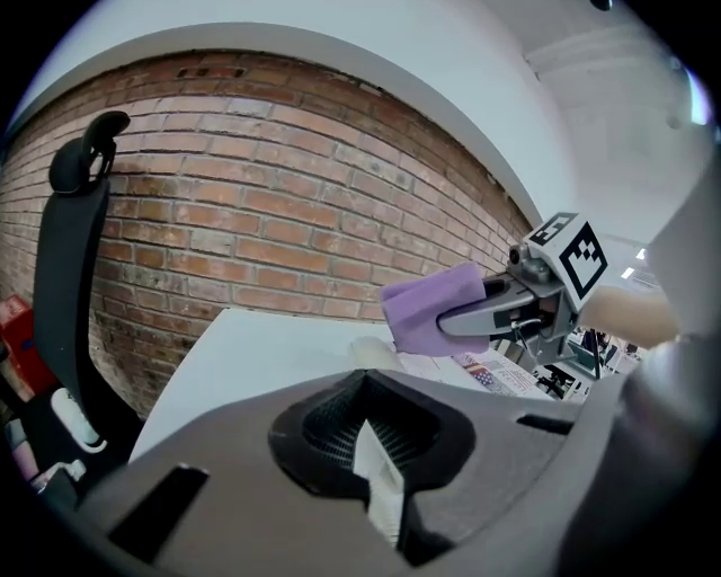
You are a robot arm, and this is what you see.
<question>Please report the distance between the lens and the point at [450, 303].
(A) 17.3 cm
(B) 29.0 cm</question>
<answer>(A)</answer>
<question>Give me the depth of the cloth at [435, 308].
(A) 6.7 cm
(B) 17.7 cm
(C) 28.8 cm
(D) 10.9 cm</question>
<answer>(B)</answer>
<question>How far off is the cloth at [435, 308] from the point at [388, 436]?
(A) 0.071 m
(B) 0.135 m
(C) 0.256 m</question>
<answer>(B)</answer>
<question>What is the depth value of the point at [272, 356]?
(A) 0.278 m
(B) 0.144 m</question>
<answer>(A)</answer>
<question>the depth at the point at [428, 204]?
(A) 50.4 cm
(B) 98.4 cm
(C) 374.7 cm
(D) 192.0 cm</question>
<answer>(A)</answer>
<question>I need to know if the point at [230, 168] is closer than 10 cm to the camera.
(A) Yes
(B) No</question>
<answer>(B)</answer>
